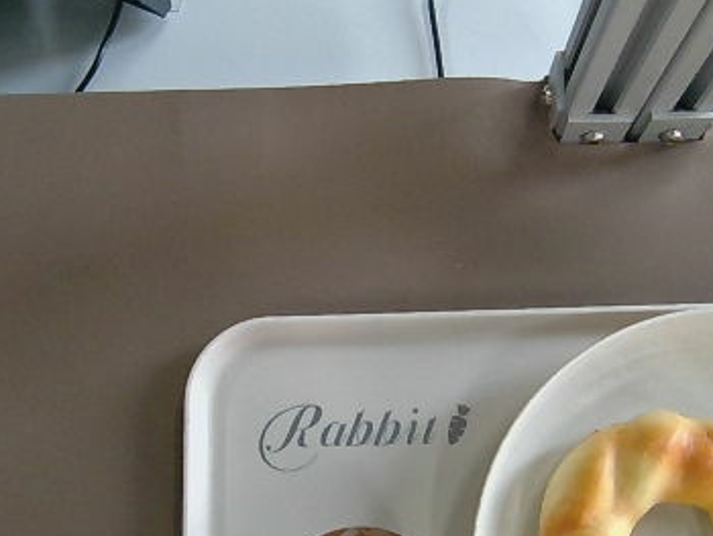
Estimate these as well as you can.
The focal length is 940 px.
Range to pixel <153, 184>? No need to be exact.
0.42 meters
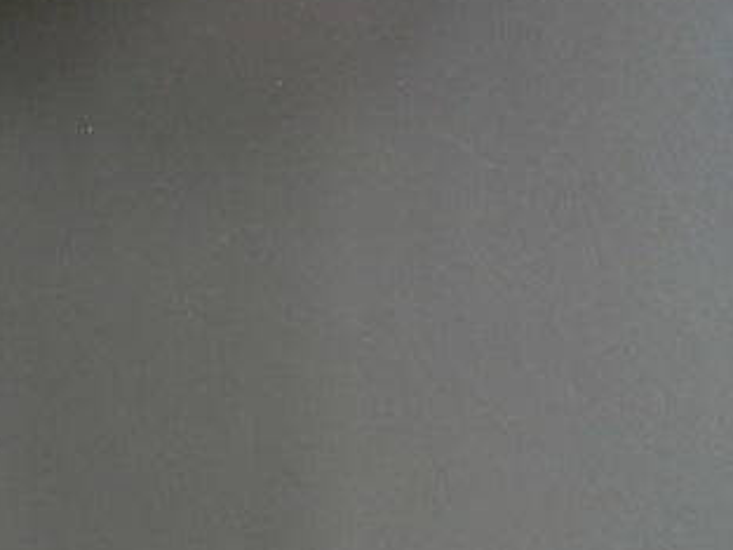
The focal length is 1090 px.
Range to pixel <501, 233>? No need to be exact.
0.36 meters
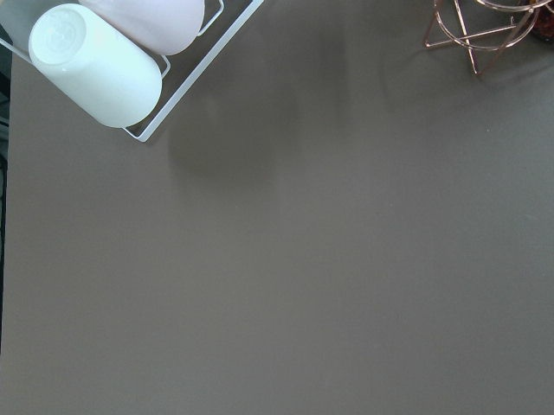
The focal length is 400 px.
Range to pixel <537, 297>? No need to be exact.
0.37 meters
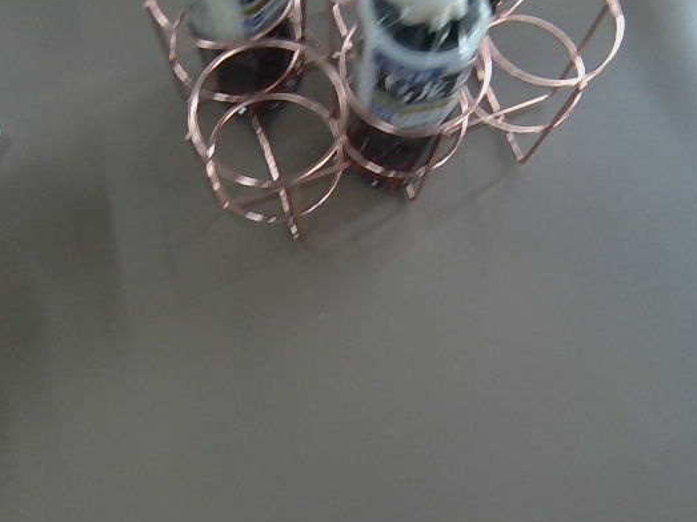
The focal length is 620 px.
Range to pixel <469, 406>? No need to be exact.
0.43 meters
